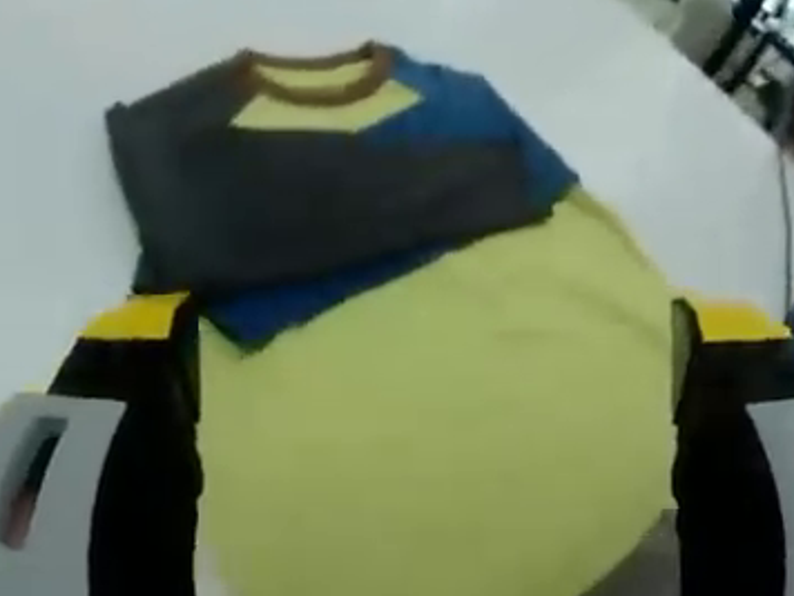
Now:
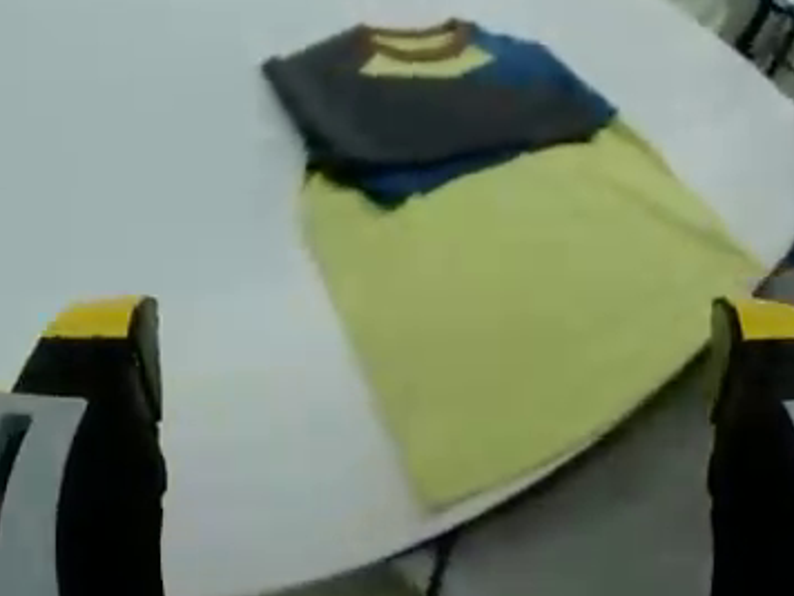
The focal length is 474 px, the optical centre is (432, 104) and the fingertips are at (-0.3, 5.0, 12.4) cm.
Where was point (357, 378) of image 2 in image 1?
[209, 580]
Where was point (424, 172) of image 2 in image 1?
[302, 293]
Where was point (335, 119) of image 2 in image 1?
[180, 213]
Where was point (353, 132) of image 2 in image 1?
[201, 236]
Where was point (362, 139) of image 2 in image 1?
[213, 247]
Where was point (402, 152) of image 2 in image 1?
[270, 267]
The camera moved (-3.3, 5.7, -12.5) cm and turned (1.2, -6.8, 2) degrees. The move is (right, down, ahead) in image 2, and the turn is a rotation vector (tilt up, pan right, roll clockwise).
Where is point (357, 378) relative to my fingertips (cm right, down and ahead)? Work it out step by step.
In image 1: (209, 580)
Lens distortion: too large to triangulate
Estimated depth: about 23.4 cm
Right of the camera: about -4.2 cm
Down from the camera: about 15.5 cm
From the fingertips = (right, down, depth) - fingertips = (-4.2, 15.5, 23.4) - (-0.3, 5.0, 12.4) = (-3.9, 10.5, 11.0) cm
Between the fingers? no
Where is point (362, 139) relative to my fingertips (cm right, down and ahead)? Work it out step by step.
In image 1: (213, 247)
Lens distortion: too large to triangulate
Estimated depth: about 37.0 cm
Right of the camera = (x - centre x) * depth / focal length = (362 - 432) * 37.0 / 474 = -5.5 cm
Down from the camera = (y - centre y) * depth / focal length = (139 - 104) * 37.0 / 474 = 2.7 cm
From the fingertips = (right, down, depth) - fingertips = (-5.5, 2.7, 37.0) - (-0.3, 5.0, 12.4) = (-5.2, -2.3, 24.6) cm
Between the fingers? no
